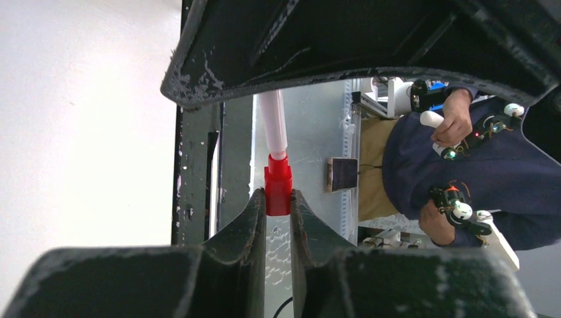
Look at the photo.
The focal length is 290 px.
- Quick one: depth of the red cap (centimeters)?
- It's roughly 12.9 cm from the lens.
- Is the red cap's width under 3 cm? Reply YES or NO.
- YES
